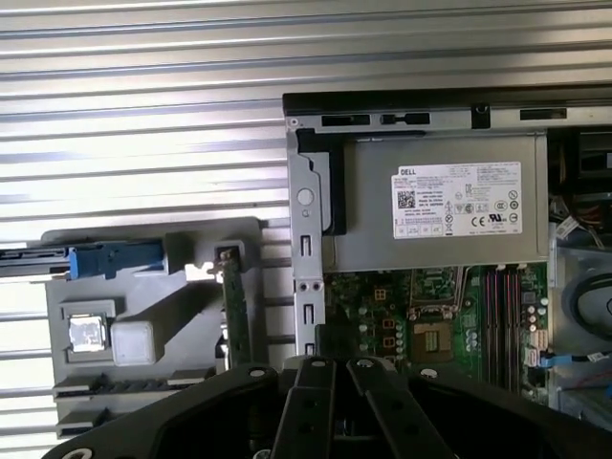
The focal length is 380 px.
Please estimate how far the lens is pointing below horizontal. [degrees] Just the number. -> 88
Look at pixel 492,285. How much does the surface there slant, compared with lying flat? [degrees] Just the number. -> 1
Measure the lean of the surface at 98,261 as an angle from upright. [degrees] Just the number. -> 4
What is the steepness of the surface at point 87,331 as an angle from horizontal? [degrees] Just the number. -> 2
